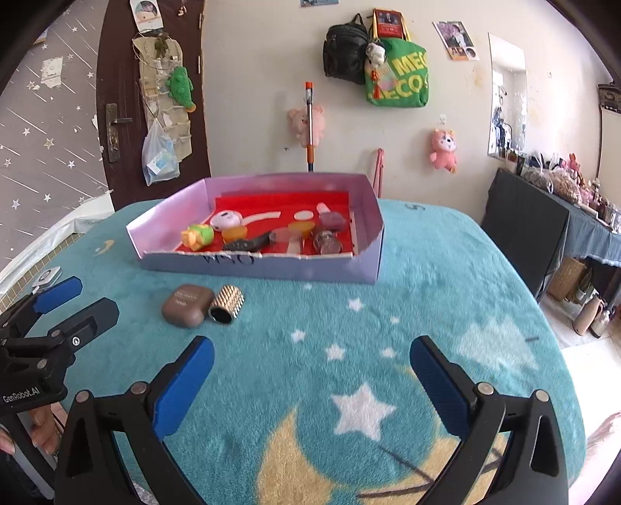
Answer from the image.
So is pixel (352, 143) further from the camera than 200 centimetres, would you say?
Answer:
No.
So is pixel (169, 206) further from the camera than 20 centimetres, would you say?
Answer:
Yes.
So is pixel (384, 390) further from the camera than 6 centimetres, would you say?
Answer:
Yes.
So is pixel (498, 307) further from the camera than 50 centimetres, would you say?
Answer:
No.
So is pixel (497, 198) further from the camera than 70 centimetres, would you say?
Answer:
Yes.
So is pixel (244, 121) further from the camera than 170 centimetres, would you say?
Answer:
No.
